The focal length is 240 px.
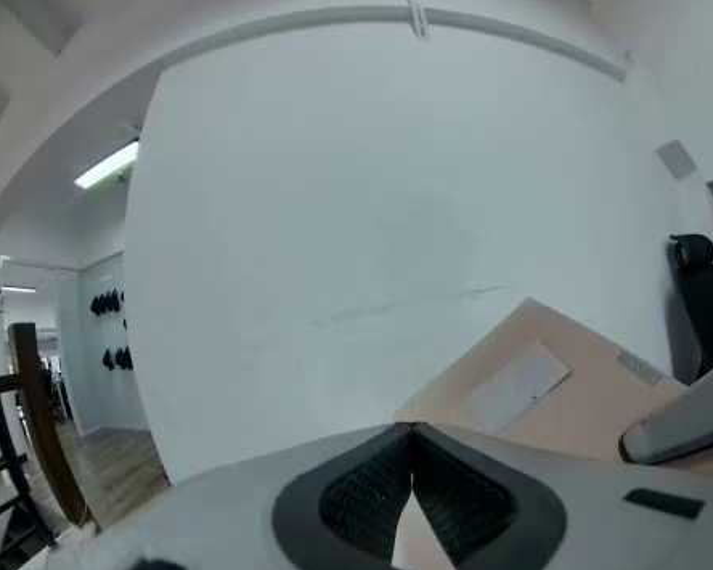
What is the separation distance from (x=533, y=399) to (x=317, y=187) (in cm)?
63.4

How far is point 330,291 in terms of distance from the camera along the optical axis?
0.587 m

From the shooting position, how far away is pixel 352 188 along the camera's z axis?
0.614 m

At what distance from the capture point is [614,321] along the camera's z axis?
51.8 cm

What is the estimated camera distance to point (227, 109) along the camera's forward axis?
67.8 cm

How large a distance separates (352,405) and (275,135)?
0.760 metres

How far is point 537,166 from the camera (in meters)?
0.594

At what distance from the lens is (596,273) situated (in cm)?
54.1

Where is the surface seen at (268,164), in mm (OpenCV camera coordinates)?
(-247, -328, 639)

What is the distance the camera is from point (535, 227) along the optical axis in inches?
22.49

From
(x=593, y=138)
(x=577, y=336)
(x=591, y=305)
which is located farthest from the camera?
(x=593, y=138)

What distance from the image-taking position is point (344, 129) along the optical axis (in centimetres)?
63.8

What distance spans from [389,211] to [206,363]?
61.5cm

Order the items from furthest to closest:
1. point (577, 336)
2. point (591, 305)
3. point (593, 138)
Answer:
1. point (593, 138)
2. point (591, 305)
3. point (577, 336)

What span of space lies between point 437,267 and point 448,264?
0.031 m

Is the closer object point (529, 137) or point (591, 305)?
point (591, 305)

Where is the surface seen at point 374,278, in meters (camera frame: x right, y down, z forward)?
(0.044, -0.016, 0.583)

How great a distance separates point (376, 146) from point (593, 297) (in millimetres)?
803

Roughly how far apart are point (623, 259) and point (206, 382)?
1381 millimetres

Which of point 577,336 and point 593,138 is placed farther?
point 593,138

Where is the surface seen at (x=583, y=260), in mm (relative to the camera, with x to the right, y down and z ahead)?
(693, -92, 549)

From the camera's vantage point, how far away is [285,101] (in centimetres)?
66.5
